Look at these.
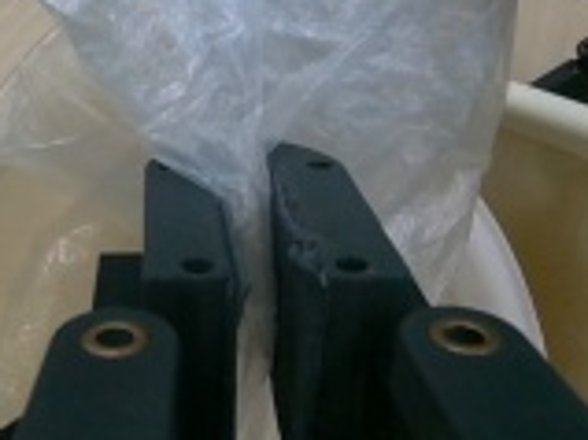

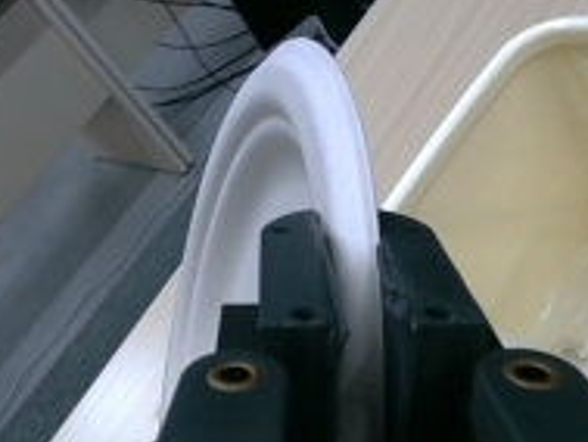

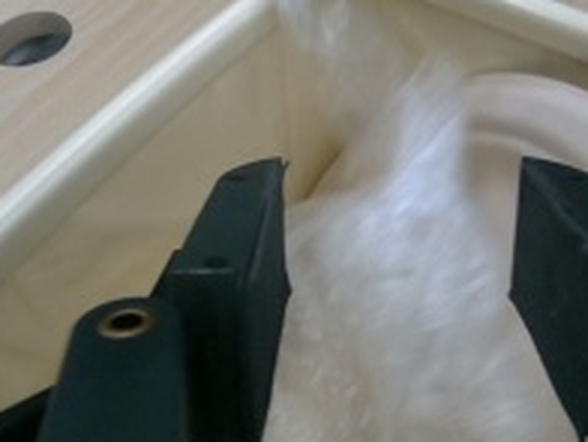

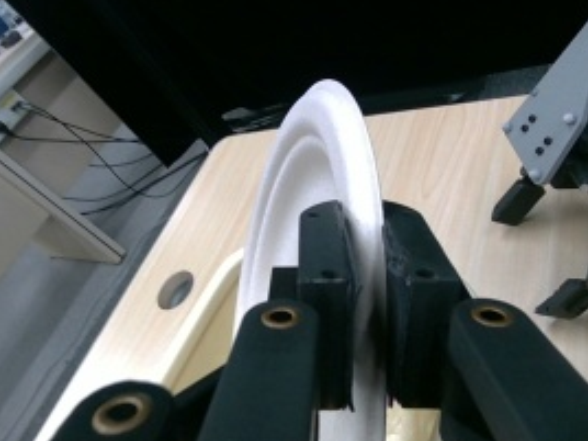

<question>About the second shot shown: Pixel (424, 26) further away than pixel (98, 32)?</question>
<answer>no</answer>
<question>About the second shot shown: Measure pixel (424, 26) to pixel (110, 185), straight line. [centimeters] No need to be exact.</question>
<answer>171 cm</answer>
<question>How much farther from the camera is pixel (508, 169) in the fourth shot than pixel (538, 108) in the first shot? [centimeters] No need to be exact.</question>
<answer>21 cm</answer>
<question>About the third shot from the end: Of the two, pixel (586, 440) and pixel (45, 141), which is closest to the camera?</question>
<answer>pixel (586, 440)</answer>
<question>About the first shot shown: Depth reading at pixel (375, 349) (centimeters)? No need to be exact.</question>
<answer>8 cm</answer>
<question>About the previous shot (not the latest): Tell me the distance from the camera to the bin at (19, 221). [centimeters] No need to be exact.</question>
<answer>13 cm</answer>
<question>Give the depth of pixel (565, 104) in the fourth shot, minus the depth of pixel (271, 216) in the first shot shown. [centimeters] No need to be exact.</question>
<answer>14 cm</answer>
